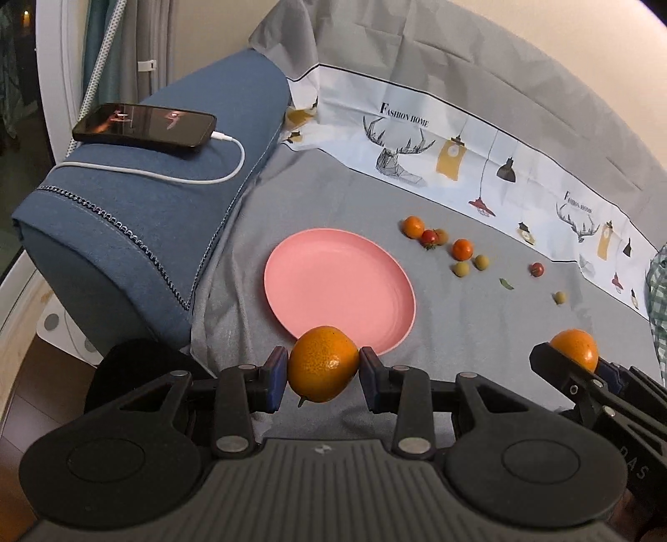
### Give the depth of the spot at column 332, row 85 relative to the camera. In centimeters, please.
62.9

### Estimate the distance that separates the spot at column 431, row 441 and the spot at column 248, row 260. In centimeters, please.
34.5

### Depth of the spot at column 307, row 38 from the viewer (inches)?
21.2

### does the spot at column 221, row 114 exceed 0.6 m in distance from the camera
Nope.

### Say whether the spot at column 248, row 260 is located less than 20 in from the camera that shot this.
Yep.

